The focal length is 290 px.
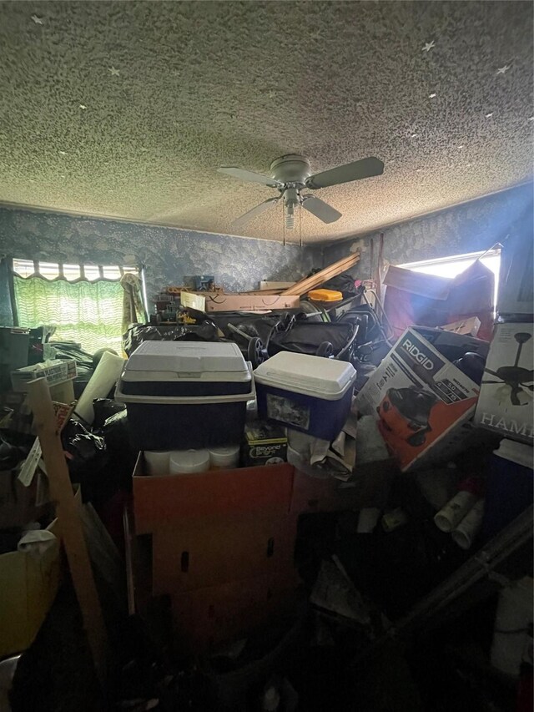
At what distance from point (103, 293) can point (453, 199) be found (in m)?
3.14

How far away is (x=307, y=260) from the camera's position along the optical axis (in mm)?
3902

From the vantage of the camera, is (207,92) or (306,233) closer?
(207,92)

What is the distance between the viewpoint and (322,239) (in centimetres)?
351

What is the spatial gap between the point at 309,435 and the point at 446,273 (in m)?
2.50

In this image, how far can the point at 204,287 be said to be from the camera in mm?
2871

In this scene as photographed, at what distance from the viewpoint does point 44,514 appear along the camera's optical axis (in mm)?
1234

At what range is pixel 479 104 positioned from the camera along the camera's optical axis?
43.9 inches

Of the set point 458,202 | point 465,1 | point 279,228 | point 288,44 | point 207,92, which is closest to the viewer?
point 465,1

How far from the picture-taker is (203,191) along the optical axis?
1993mm

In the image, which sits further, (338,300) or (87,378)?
(338,300)

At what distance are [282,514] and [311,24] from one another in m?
1.46

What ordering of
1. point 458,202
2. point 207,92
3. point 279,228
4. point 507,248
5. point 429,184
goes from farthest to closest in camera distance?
point 279,228
point 458,202
point 429,184
point 507,248
point 207,92

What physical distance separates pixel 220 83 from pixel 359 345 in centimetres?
156

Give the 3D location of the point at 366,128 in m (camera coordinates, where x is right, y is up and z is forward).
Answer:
(0.45, 1.02, 1.28)

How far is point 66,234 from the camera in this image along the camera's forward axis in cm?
252

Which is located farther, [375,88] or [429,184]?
[429,184]

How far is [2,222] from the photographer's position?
7.47 ft

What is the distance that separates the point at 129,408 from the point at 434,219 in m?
2.93

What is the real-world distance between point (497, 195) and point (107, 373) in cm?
302

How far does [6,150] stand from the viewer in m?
1.42

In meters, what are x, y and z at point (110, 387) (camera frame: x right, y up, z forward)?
(-0.97, -0.20, 1.76)

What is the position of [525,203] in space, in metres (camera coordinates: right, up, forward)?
(1.81, 1.07, 2.00)
